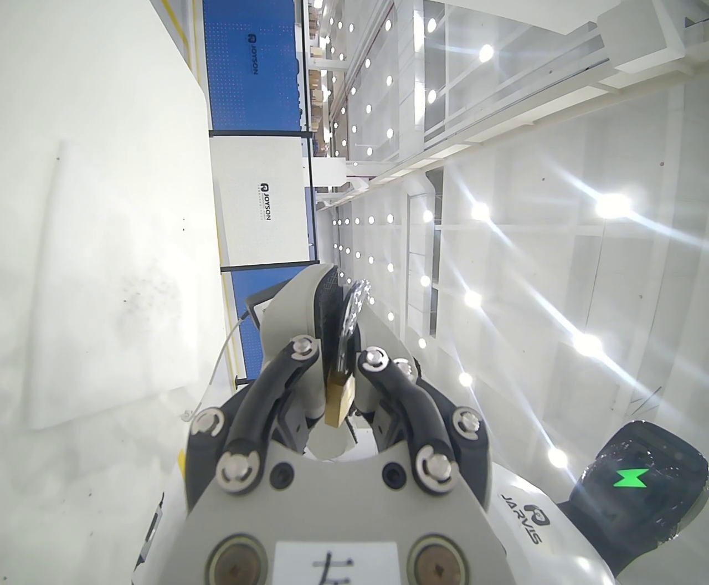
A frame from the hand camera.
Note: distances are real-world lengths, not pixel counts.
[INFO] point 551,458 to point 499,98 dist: 4.93 metres
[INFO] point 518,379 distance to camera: 3.77 metres
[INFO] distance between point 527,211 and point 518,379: 2.36 metres
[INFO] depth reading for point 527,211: 3.36 metres
